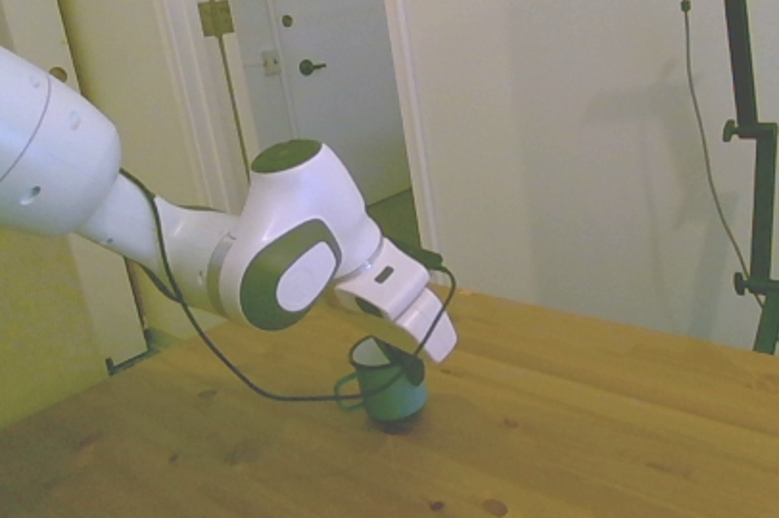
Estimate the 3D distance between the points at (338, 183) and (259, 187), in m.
0.072
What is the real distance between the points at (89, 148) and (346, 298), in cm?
31.4
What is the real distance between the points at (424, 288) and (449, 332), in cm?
5.4
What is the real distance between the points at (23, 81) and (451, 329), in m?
0.456
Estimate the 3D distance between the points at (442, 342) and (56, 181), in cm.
40.3
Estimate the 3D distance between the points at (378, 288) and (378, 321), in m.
0.077
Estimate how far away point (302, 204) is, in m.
0.686
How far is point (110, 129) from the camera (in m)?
0.535
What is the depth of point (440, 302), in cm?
76.4
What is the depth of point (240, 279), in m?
0.648
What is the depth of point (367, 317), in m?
0.821
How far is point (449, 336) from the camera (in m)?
0.775
